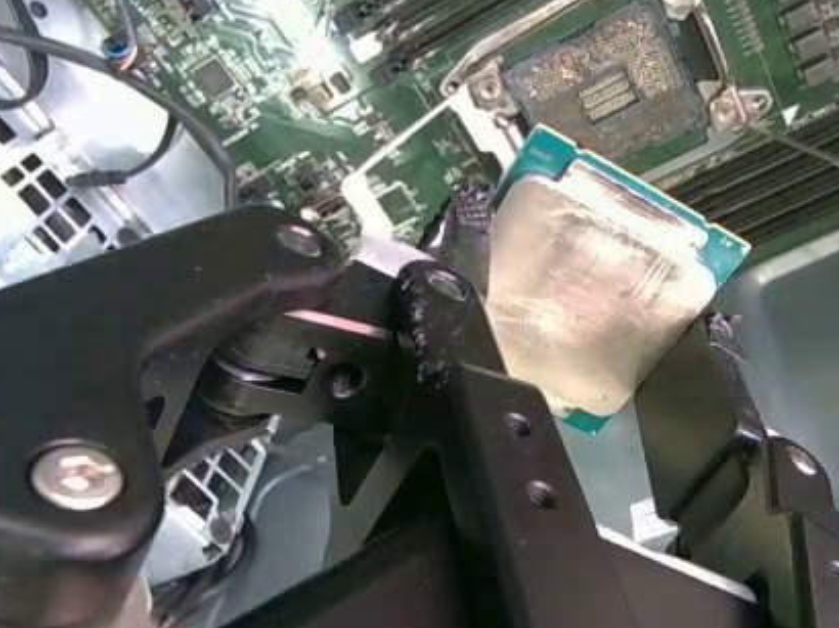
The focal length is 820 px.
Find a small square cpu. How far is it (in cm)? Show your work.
Location: (592, 295)
Opposite edges: (490, 232), (673, 339)
Apparent size = √((673 − 490)² + (339 − 232)²) = 212 px
Real size ≈ 4.0 cm
Distance from the camera = focal length × real size ÷ apparent size = 820 × 4.0 ÷ 212 = 15.5 cm
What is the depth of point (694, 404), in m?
0.14
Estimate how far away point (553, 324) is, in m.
0.15
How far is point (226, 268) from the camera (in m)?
0.09
